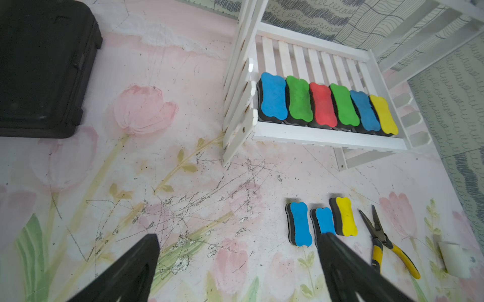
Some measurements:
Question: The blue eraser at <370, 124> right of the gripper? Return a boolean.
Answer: true

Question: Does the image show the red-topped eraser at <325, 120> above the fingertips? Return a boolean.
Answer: true

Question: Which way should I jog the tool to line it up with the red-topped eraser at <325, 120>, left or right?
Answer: right

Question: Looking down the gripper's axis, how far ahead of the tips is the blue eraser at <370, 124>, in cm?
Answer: approx. 18.8 cm

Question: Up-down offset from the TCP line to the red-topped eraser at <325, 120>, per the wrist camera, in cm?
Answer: up by 1.2 cm

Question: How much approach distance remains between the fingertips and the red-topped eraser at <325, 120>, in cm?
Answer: approx. 16.7 cm

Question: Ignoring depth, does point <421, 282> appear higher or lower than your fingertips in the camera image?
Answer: lower

